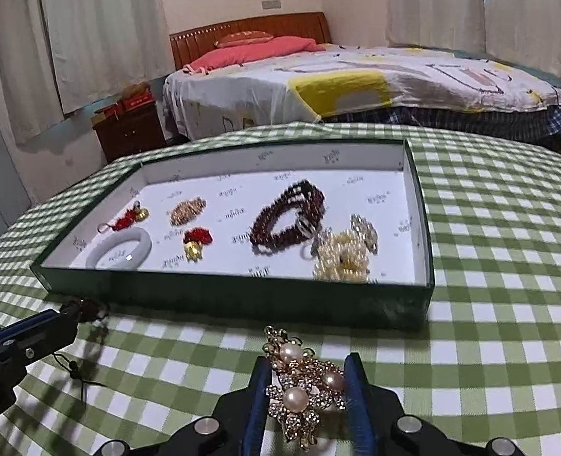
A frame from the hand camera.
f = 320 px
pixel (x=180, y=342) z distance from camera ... 17.6 centimetres
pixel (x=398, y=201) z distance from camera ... 26.4 centimetres
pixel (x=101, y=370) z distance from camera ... 16.6 centimetres
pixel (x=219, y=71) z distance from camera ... 164.8 centimetres
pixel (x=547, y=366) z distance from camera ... 11.3 centimetres
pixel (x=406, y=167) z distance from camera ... 28.2 centimetres
